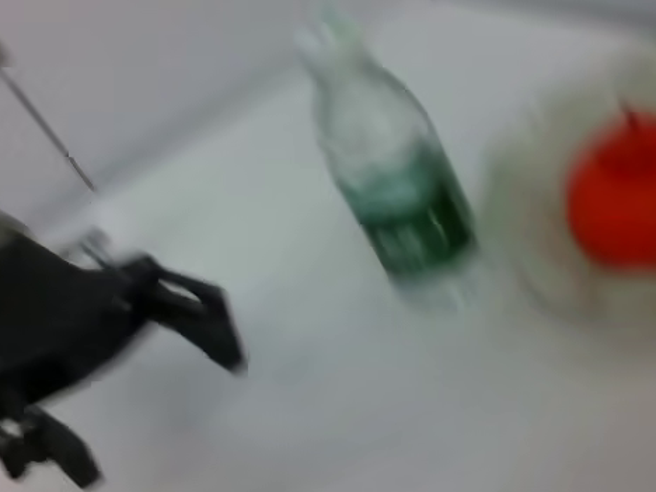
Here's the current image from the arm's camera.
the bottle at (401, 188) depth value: 0.436 m.
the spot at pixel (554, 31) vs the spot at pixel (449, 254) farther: The spot at pixel (554, 31).
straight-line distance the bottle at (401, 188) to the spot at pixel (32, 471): 0.301 m.
